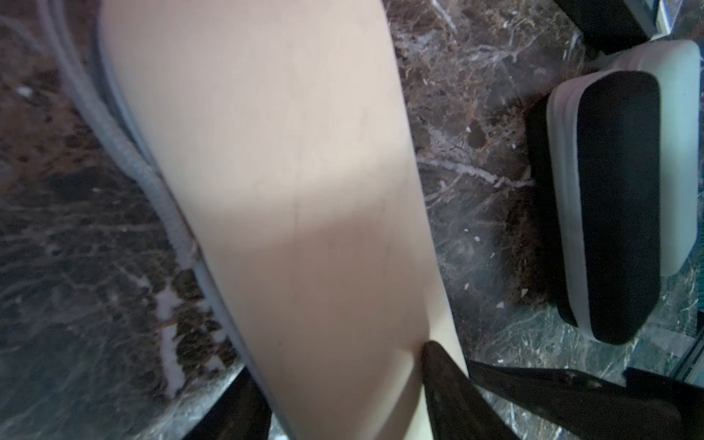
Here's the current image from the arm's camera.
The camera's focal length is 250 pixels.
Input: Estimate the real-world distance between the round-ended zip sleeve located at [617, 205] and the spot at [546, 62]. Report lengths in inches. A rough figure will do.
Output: 4 in or so.
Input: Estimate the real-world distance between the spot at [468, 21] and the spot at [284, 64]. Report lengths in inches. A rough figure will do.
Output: 5 in or so.
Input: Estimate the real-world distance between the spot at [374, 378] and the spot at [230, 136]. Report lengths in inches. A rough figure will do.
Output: 3 in or so.
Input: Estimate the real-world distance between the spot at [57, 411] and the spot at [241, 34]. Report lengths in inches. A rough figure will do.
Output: 5 in or so.
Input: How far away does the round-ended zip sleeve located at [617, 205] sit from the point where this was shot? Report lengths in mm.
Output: I'd estimate 152 mm.
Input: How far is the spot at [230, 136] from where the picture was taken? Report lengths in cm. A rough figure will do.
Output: Somewhere near 6 cm.
